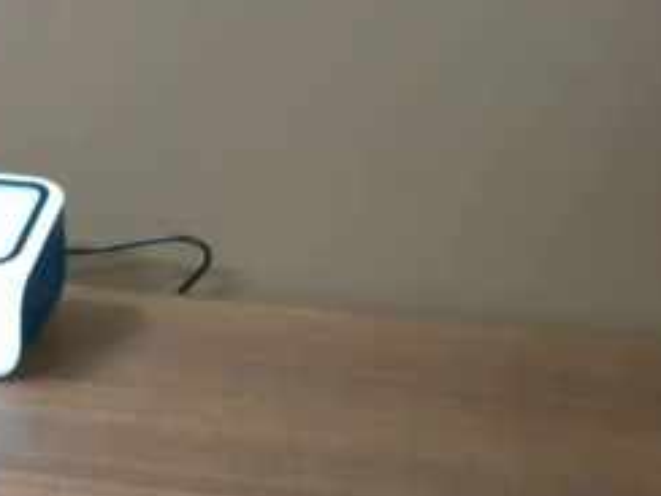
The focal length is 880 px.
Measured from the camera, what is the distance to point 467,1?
1.855 ft

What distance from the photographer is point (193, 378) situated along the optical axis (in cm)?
51.6

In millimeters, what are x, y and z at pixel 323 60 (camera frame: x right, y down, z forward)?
(-5, -119, 583)

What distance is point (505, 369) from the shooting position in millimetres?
558

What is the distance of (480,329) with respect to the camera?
0.613m

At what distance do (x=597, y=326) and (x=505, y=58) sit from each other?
0.202 metres

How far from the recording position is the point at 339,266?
2.070ft

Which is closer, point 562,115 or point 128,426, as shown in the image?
point 128,426

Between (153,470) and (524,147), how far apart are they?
12.76 inches

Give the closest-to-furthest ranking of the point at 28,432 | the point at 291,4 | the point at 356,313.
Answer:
1. the point at 28,432
2. the point at 291,4
3. the point at 356,313

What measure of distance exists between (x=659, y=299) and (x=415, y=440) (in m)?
0.248

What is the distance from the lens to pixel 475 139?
1.950ft

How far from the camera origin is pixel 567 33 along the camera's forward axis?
22.37 inches

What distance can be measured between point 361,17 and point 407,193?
4.70 inches

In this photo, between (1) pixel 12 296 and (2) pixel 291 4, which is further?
(2) pixel 291 4

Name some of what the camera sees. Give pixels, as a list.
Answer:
- dark cable [201,245]

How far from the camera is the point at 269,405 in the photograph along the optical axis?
0.495 metres

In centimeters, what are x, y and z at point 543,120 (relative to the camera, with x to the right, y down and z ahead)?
(13.8, -8.1, 58.7)
